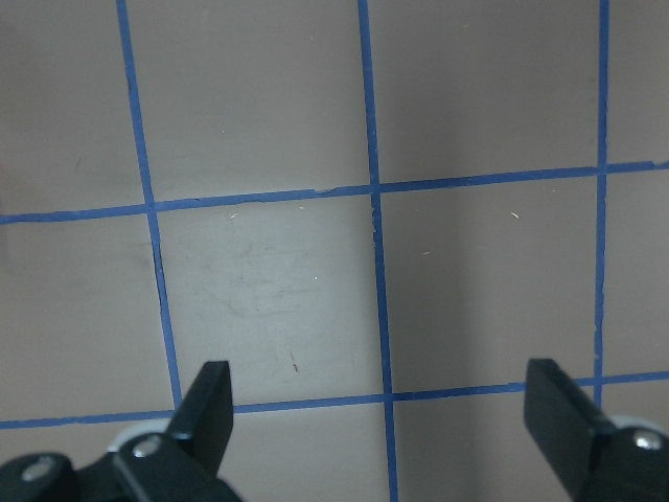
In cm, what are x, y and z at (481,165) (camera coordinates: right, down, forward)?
(14.5, -8.8, 51.4)

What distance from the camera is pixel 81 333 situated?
0.543m

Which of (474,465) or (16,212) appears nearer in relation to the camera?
(16,212)

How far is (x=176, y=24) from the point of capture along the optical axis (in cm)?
48.7

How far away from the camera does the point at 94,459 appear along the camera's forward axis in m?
0.570

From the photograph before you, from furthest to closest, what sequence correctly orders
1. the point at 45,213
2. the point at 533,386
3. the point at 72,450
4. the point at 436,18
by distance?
1. the point at 72,450
2. the point at 45,213
3. the point at 436,18
4. the point at 533,386

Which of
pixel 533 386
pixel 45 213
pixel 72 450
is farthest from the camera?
pixel 72 450

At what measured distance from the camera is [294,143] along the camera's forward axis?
0.509 meters

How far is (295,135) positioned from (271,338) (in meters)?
0.223

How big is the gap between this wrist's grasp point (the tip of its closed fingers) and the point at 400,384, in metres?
0.417

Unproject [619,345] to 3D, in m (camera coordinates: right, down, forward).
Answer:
(0.311, 0.108, 0.550)

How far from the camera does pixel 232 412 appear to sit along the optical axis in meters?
0.146

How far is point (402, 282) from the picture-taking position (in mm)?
535

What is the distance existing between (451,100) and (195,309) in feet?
1.153

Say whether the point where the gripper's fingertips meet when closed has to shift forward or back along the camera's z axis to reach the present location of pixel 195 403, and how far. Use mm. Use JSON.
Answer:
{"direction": "back", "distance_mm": 42}

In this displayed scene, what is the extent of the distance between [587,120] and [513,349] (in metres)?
0.258

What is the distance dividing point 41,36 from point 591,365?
68.2cm

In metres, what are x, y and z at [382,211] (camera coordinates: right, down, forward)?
(0.041, -0.040, 0.522)

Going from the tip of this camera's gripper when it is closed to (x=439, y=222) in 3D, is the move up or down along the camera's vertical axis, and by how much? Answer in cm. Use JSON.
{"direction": "up", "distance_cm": 6.8}

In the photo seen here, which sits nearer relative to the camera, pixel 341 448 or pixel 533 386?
pixel 533 386

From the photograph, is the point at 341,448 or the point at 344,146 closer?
the point at 344,146

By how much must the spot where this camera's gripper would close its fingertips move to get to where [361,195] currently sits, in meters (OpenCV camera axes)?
(0.008, -0.096, 0.359)

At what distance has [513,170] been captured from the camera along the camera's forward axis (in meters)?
0.515

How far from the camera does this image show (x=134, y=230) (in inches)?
20.61

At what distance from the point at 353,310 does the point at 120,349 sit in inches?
10.42

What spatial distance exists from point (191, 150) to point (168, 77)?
0.075 metres

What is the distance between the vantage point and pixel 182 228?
0.523 metres
